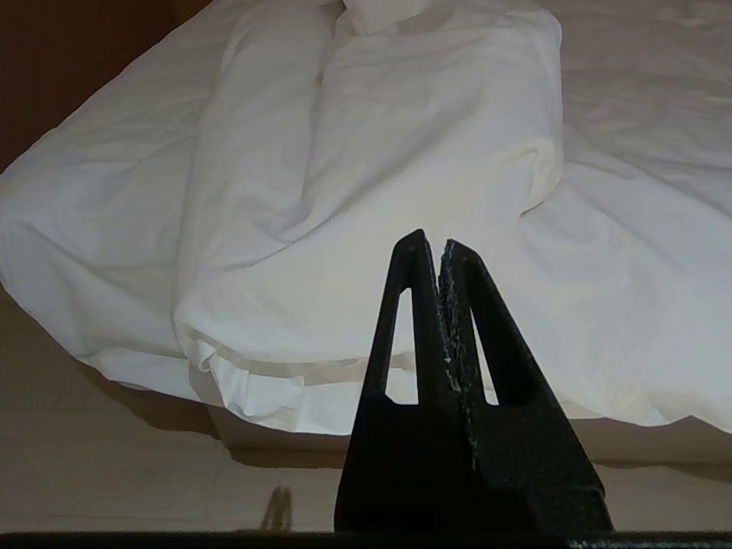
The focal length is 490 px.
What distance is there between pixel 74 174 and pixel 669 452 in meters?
1.03

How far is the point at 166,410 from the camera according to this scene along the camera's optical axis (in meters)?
1.00

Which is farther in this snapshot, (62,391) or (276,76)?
(62,391)

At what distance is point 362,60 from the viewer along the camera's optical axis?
0.48 m

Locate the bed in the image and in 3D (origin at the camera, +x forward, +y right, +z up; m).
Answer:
[645, 446], at (0.846, 0.504, -0.311)

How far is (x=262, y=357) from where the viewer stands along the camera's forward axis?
43.4 cm

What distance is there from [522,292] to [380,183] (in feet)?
0.61

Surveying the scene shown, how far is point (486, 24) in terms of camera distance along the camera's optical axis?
0.43 m

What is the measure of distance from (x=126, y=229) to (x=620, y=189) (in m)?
0.54

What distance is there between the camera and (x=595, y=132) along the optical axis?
0.56 metres

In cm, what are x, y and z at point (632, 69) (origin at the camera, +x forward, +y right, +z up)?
(74.1, 41.9, 32.4)

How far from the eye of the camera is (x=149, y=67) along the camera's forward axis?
80.9 centimetres

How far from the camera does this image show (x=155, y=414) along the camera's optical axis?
1.00 m

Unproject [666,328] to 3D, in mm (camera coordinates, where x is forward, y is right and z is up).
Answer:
(464, 298, -53)

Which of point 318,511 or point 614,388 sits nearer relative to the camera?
point 614,388

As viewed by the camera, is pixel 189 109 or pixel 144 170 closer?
pixel 144 170

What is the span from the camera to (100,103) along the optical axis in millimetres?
707

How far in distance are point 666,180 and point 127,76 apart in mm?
773
